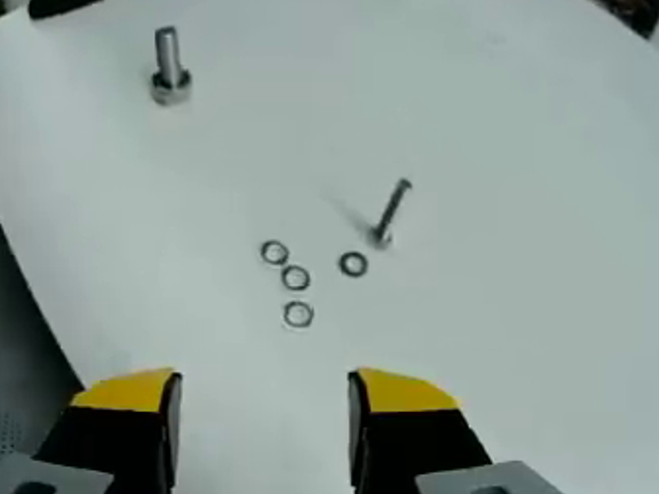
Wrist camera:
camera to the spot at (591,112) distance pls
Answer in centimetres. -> The depth is 44.3 cm.
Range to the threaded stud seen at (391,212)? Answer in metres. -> Roughly 0.255 m.
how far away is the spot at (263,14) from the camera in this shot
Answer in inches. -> Somewhere near 16.6 in.
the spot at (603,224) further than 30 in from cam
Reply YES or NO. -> NO
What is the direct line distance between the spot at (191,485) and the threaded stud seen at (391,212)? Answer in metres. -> Somewhere around 0.195 m.
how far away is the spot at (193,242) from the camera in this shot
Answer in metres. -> It's 0.260 m away.
